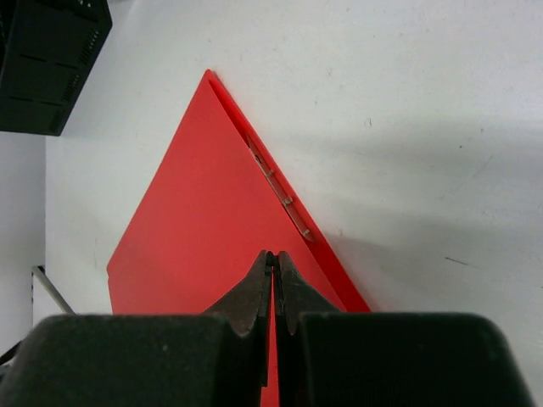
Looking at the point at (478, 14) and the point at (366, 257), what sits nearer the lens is the point at (478, 14).
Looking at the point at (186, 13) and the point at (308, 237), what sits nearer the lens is the point at (308, 237).
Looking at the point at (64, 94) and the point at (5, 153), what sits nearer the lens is the point at (64, 94).
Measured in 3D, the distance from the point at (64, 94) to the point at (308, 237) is 44 cm.
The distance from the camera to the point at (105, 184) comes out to 42 cm.
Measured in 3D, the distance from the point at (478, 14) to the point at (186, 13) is 23 cm.
